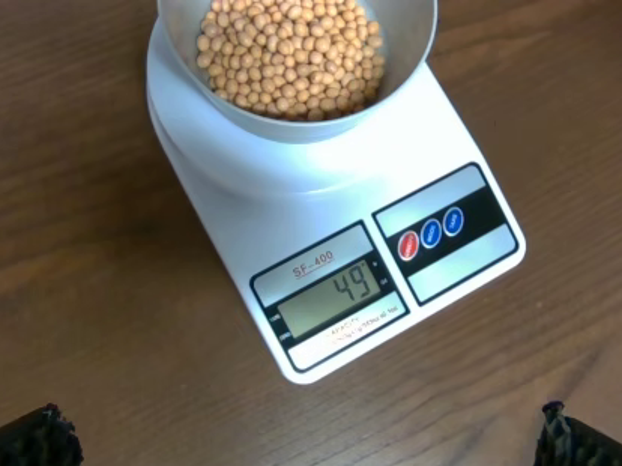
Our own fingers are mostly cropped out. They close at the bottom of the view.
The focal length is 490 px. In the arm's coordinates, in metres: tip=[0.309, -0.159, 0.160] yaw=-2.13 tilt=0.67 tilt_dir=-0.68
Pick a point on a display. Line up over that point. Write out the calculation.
Display: at (347, 290)
Going straight down, the gripper lands at: (279, 399)
Offset right in the image ≈ 0.034 m
Offset up in the image ≈ 0.055 m
Image right, in the arm's axes = (cos(yaw), sin(yaw)) = (cos(-2.13), sin(-2.13)) = (-0.531, -0.848)
Image up, in the arm's axes = (-sin(yaw), cos(yaw)) = (0.848, -0.531)
Move = offset right × image right + offset up × image up = 0.034 × (-0.531, -0.848) + 0.055 × (0.848, -0.531) = (0.029, -0.058) m
New position = tip + move = (0.309, -0.159) + (0.029, -0.058) = (0.338, -0.217) m
Length of the move = √(0.029² + (-0.058)²) = 0.065 m
Lined up before the move (within 0.02 m)? 0.065 ≥ 0.02, so no
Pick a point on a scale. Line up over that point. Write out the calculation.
Scale: at (361, 226)
Going straight down, the gripper lands at: (279, 399)
Offset right in the image ≈ 0.040 m
Offset up in the image ≈ 0.089 m
Image right, in the arm's axes = (cos(yaw), sin(yaw)) = (cos(-2.13), sin(-2.13)) = (-0.531, -0.848)
Image up, in the arm's axes = (-sin(yaw), cos(yaw)) = (0.848, -0.531)
Move = offset right × image right + offset up × image up = 0.040 × (-0.531, -0.848) + 0.089 × (0.848, -0.531) = (0.054, -0.081) m
New position = tip + move = (0.309, -0.159) + (0.054, -0.081) = (0.363, -0.240) m
Length of the move = √(0.054² + (-0.081)²) = 0.097 m
Lined up before the move (within 0.02 m)? 0.097 ≥ 0.02, so no
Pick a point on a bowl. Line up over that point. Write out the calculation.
Bowl: at (415, 29)
Going straight down, the gripper lands at: (279, 399)
Offset right in the image ≈ 0.057 m
Offset up in the image ≈ 0.168 m
Image right, in the arm's axes = (cos(yaw), sin(yaw)) = (cos(-2.13), sin(-2.13)) = (-0.531, -0.848)
Image up, in the arm's axes = (-sin(yaw), cos(yaw)) = (0.848, -0.531)
Move = offset right × image right + offset up × image up = 0.057 × (-0.531, -0.848) + 0.168 × (0.848, -0.531) = (0.112, -0.138) m
New position = tip + move = (0.309, -0.159) + (0.112, -0.138) = (0.421, -0.297) m
Length of the move = √(0.112² + (-0.138)²) = 0.178 m
Lined up before the move (within 0.02 m)? 0.178 ≥ 0.02, so no
